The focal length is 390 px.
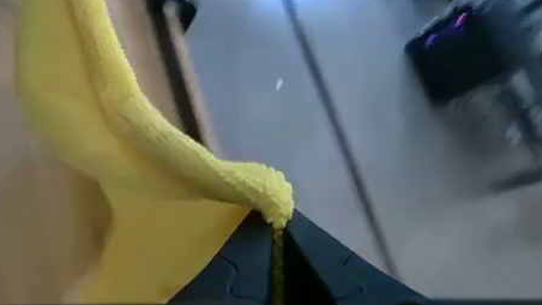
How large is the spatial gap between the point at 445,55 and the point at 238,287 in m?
2.87

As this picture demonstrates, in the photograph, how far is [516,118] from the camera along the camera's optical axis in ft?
8.96

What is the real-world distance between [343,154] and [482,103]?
4.938ft

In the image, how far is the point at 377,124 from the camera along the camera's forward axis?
2250mm

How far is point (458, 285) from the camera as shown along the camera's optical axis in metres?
2.17

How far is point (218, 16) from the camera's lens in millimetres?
1845

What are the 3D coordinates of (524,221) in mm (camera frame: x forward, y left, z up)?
(2833, -1752, -481)

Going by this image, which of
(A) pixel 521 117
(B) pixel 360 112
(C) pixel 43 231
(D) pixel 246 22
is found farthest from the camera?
(A) pixel 521 117

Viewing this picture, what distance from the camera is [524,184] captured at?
2898mm

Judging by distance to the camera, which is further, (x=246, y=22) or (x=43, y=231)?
(x=246, y=22)

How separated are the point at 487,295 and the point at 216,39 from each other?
2049 mm

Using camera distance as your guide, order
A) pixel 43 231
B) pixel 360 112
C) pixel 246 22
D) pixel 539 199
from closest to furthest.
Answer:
pixel 43 231, pixel 246 22, pixel 360 112, pixel 539 199

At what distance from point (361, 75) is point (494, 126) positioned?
117.7 centimetres

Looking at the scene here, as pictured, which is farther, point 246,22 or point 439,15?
point 439,15

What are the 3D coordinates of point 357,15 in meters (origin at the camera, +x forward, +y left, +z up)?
(2.563, -0.553, 0.884)

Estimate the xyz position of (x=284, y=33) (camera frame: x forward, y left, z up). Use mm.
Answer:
(2082, -68, 633)

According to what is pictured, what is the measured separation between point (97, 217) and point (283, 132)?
142.2cm

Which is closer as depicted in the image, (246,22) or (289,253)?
(289,253)

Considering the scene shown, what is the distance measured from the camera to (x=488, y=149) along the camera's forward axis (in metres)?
2.90

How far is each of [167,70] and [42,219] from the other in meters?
0.26

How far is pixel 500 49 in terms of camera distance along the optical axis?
95.99 inches

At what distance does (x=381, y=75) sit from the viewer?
8.076ft

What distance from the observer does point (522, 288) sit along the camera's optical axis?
2516mm
